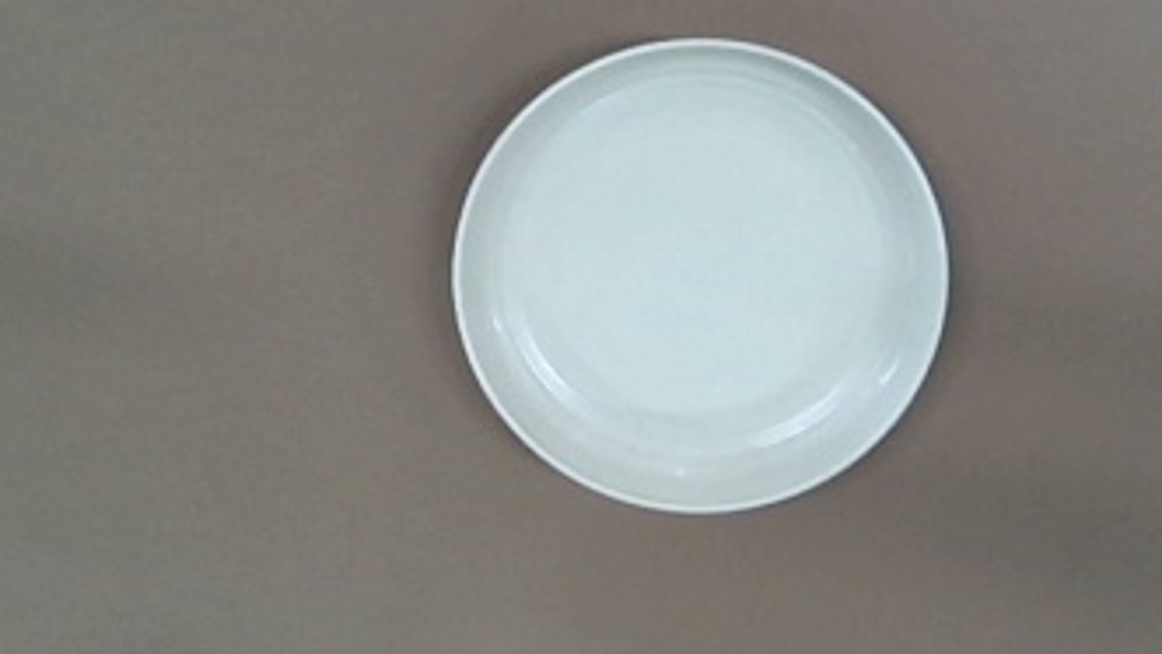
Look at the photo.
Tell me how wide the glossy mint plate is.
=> about 7.9 in
